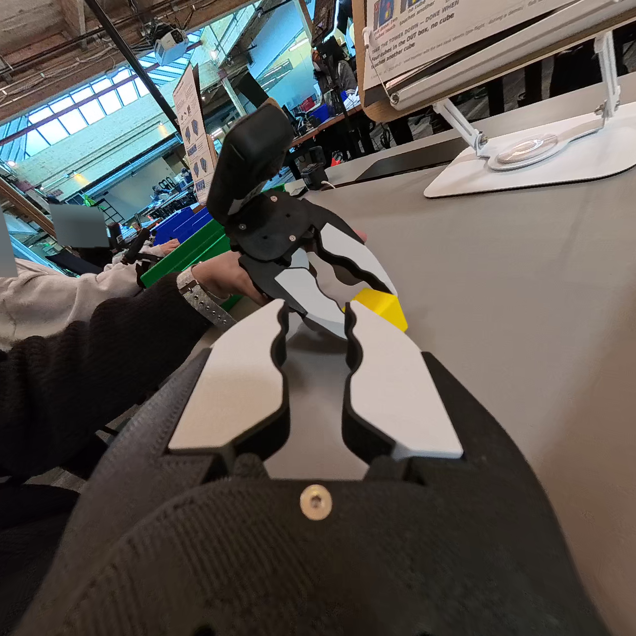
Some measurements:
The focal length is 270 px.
**How distant is the table at pixel (516, 309) from the white stand at pixel (536, 165), in millimeters? No need to be exact.**
243 mm.

**Estimate how far from the lens the table at pixel (516, 309) is. Answer in millimeters. No need to be exact.**
211 mm.

**Estimate the distance that separates the cube at pixel (382, 306) and the standing card at pixel (192, 137). Answer in millimeters. No need to be exact.**
1350 mm.

**Are the camera and the cube at pixel (382, 306) separated by more than 100 mm? Write 1 for yes and 0 for no.**
1

**between the standing card at pixel (192, 137) and the white stand at pixel (536, 165) which is further from camera**
The standing card.

